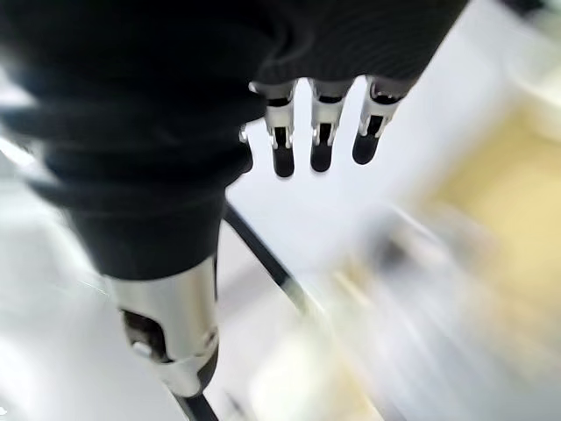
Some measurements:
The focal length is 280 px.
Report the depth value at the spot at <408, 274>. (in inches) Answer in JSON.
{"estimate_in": 14.4}
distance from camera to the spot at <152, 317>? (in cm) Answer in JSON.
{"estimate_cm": 6.6}
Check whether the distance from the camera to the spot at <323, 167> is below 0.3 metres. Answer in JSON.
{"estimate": true}
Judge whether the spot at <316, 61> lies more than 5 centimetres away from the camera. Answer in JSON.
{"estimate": true}
